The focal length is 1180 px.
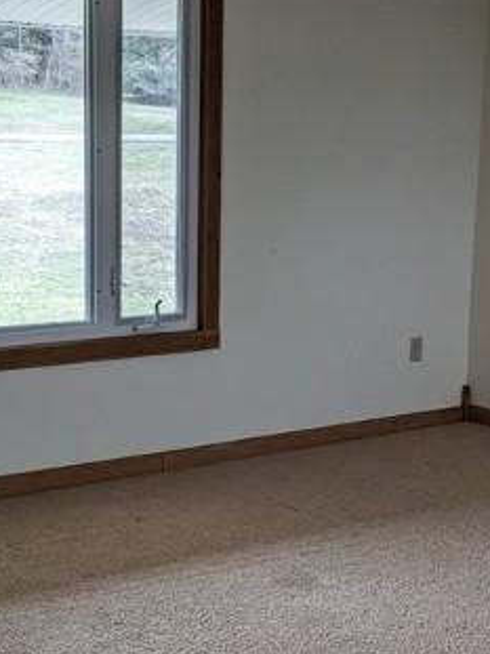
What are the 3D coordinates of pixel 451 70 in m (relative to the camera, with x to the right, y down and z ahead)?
(0.98, -1.22, 5.72)

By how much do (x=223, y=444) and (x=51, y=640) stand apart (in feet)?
6.48

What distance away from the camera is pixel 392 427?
227 inches

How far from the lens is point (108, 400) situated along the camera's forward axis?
482 centimetres

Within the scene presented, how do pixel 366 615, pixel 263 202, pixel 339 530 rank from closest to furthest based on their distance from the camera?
pixel 366 615
pixel 339 530
pixel 263 202

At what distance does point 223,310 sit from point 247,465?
69 cm

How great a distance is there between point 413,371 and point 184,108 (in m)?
1.81

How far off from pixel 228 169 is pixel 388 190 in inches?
36.7

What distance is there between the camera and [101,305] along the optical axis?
189 inches

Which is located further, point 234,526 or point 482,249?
point 482,249

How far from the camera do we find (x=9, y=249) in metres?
4.57

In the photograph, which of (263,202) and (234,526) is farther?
(263,202)

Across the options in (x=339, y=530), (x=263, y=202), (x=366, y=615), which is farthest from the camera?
(x=263, y=202)

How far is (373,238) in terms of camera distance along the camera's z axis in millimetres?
5572

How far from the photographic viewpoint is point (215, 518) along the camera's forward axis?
4420 millimetres

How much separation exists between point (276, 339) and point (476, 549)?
5.00 feet

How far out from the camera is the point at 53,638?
332 cm

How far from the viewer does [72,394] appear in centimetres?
472

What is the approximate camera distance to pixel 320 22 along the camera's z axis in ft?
17.2

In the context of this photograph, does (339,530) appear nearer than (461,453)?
Yes

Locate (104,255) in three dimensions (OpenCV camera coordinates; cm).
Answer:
(-57, -29, 477)

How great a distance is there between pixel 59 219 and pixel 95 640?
6.30ft

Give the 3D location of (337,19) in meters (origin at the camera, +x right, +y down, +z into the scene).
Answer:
(0.41, -1.35, 5.28)
